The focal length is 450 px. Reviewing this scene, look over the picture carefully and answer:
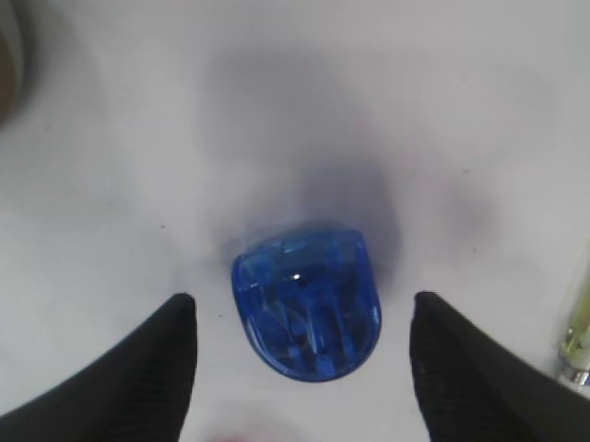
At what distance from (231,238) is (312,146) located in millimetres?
34

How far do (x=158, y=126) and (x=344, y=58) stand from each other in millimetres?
49

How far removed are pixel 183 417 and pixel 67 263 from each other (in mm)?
55

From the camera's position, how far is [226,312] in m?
0.136

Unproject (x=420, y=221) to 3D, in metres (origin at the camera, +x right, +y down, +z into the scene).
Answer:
(0.034, 0.004, 0.125)

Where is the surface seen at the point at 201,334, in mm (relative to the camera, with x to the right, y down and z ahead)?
(-29, 40, 140)

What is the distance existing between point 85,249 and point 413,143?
94 mm

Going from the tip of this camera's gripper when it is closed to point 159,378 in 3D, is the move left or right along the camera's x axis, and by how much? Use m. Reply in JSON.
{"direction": "left", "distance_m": 0.029}

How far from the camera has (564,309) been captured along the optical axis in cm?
13.7

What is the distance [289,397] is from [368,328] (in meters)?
0.049

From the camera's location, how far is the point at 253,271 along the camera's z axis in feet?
0.379

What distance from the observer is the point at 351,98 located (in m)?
0.112

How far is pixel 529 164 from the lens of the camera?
11.9 centimetres

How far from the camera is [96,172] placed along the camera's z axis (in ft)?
0.390

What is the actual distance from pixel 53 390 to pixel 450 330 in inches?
2.97

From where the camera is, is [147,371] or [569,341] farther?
[569,341]

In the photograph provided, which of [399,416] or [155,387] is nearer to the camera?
[155,387]

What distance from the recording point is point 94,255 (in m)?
0.129

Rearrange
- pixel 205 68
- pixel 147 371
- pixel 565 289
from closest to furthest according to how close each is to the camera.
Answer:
pixel 147 371 < pixel 205 68 < pixel 565 289

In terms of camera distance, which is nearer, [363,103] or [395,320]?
[363,103]

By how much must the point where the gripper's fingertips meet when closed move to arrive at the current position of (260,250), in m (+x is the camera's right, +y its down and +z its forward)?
(-0.011, -0.020, -0.002)

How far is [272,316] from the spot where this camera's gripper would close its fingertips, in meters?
0.009

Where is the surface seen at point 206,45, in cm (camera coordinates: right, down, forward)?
(-2.1, -3.8, 10.7)

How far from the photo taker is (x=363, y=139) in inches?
4.57

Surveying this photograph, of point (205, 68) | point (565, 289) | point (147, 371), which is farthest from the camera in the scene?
point (565, 289)

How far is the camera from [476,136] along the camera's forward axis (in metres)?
0.116

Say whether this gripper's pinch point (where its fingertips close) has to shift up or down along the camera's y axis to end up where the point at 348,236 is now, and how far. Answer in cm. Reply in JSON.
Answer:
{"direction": "up", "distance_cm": 2.4}
